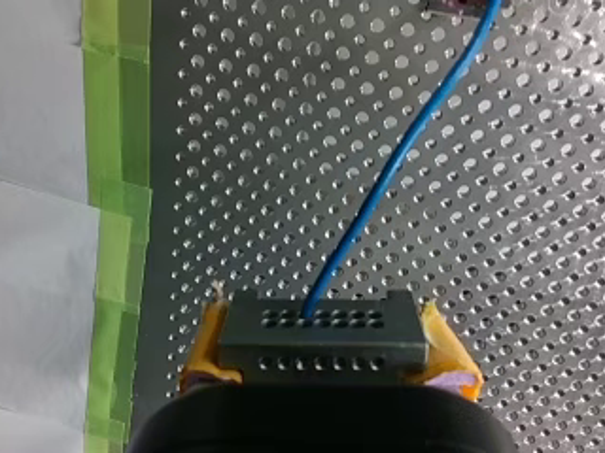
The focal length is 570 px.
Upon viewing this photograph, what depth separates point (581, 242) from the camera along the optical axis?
0.404 meters

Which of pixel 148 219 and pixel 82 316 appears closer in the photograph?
pixel 148 219

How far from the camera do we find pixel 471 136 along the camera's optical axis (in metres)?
0.392

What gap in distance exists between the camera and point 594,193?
1.282 feet

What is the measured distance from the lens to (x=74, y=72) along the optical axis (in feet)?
1.387

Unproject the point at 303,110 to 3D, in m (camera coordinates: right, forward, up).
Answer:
(0.001, 0.404, 0.082)

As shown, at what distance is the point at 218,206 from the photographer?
44.1cm

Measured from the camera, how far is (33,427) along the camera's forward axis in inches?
22.07

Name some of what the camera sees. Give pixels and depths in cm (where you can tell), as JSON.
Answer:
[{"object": "grey connector", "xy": [322, 331]}, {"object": "green tape", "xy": [114, 142], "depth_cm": 43.6}, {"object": "perforated table", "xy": [575, 234], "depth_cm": 40.7}]

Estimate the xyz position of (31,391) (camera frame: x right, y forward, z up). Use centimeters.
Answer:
(-25.8, 54.6, -15.8)

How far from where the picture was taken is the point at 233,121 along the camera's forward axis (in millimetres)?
415

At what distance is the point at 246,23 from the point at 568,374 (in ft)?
1.176

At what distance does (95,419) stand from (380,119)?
1.262 feet

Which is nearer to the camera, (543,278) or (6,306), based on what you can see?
(543,278)

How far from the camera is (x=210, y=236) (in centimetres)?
45.0

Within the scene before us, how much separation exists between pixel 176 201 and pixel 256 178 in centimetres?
6.7

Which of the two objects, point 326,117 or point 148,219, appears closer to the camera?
point 326,117

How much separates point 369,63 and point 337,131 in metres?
0.051
